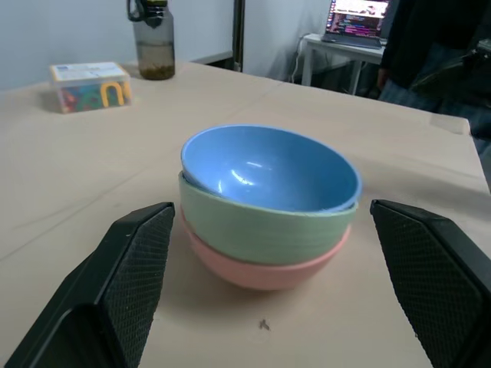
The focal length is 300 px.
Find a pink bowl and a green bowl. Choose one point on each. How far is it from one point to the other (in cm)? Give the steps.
Pink bowl: pixel (254, 270), depth ~ 19.6 cm
Green bowl: pixel (254, 230), depth ~ 18.1 cm
Difference in the image plane ~ 2.8 cm
Depth difference = 19.6 - 18.1 = 1.5 cm
Total distance = sqrt(difference in the image plane**2 + depth difference**2) = sqrt(2.8**2 + 1.5**2) = 3.2 cm
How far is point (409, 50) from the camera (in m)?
0.91
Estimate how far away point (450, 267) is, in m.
0.07
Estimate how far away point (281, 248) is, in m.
0.19
